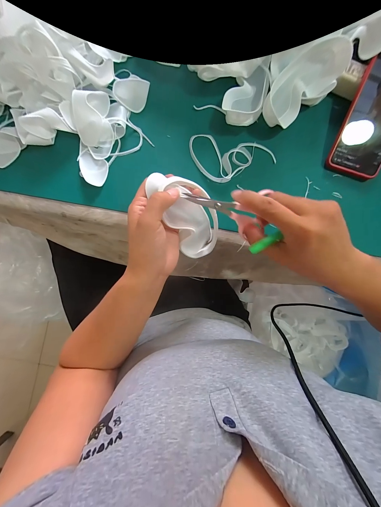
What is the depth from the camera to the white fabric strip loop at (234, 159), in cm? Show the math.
Edge pixels: (189, 148), (276, 163)
True span parallel to the image plane ≈ 14.1 cm
Span in pixels = √((276 - 189)² + (163 - 148)²) = 88 px
Focal length ≈ 200 px
Distance = focal length · true span / span in pixels = 200 · 14.1 / 88 = 32.0 cm
